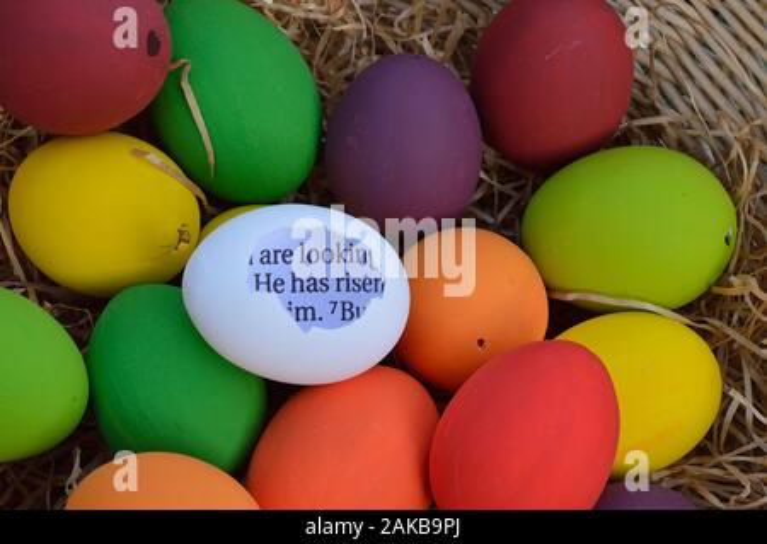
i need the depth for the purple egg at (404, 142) 50.8 centimetres from the camera.
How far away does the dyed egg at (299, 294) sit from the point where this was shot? About 46.8 centimetres from the camera.
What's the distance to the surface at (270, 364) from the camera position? Roughly 46.8 centimetres from the viewpoint.
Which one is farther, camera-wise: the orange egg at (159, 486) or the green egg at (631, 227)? the green egg
